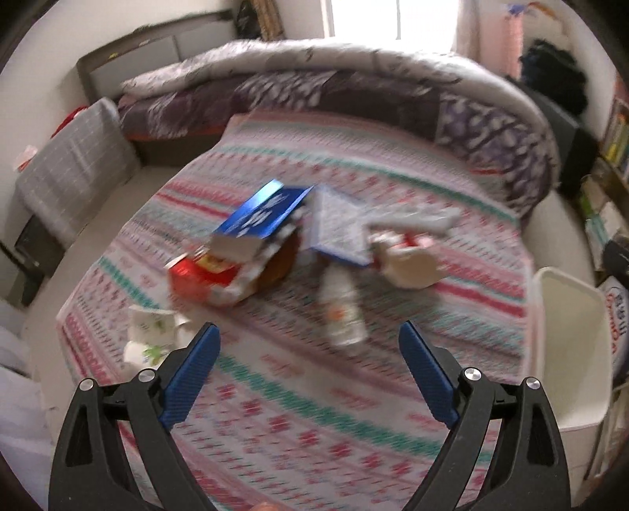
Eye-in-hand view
Check if the point at (463, 374) is closer to camera than the small white bottle at (341, 309). yes
Is the striped blanket at (299, 425) nearer to the camera than the tan paper cup at (411, 267), or the other way round? From the camera's viewpoint, the closer of the tan paper cup at (411, 267) and the striped blanket at (299, 425) is the striped blanket.
From the viewpoint of this shot, is the point at (325, 81) under 9 inches away? no
The blue box at (263, 214) — depth, in inches? In camera coordinates, the blue box at (263, 214) has a depth of 9.3 inches.
Distance from the tan paper cup at (411, 267) to the small white bottle at (341, 309), in inches? The segment joining the small white bottle at (341, 309) and the tan paper cup at (411, 267) has a length of 3.1 inches.
How far are the point at (463, 374) and the crumpled white paper cup at (151, 334) from each other, in inches? As the crow flies, the point at (463, 374) to the crumpled white paper cup at (151, 334) is 10.1 inches.
am i right that the point at (322, 461) is further from camera than the crumpled white paper cup at (151, 334) no
Is the red carton at (201, 277) more in the foreground than the point at (326, 120)? yes
